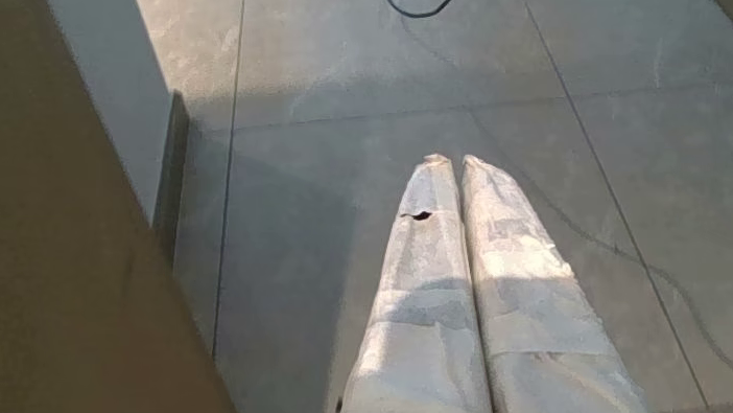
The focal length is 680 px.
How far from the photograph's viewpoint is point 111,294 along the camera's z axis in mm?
353

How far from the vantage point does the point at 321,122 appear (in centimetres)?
120.3

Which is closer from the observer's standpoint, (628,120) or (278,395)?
(278,395)

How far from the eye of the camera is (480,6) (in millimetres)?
1437

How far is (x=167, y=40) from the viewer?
1.411 m

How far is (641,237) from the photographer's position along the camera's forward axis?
97.8 centimetres

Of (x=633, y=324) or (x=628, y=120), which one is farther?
(x=628, y=120)

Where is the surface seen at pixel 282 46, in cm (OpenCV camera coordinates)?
(-16.6, -32.0, 137.6)

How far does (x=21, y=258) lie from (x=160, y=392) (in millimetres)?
169

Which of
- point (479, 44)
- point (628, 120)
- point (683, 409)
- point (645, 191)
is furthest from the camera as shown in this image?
point (479, 44)

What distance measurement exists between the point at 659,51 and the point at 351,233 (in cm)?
73.8

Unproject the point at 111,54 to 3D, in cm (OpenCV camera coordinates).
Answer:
(-32.8, -19.5, 89.2)

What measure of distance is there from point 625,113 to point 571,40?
0.236m

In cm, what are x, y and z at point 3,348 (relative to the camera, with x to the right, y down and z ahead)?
(-13.1, 5.2, 25.1)

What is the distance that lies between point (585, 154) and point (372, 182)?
1.170ft

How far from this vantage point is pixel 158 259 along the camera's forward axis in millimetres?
456

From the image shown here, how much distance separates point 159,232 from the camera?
3.207ft

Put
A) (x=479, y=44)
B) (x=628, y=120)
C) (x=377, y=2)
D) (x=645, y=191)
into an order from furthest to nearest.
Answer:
1. (x=377, y=2)
2. (x=479, y=44)
3. (x=628, y=120)
4. (x=645, y=191)

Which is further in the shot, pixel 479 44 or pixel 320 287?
pixel 479 44

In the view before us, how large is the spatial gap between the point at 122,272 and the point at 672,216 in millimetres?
868

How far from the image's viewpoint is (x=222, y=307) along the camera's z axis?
0.941 meters

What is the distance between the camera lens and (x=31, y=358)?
27.0cm

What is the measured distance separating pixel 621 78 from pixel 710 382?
2.049 feet
